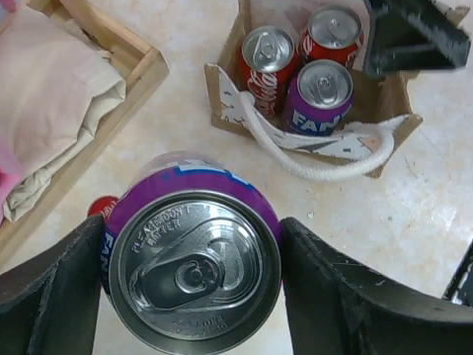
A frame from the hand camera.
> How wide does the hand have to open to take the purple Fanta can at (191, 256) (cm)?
5.9 centimeters
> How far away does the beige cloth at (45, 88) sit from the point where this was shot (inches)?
19.1 inches
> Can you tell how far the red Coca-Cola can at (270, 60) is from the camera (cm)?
40.0 centimeters
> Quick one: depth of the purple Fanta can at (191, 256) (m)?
0.116 meters
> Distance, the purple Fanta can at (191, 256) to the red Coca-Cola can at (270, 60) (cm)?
32.9 centimeters
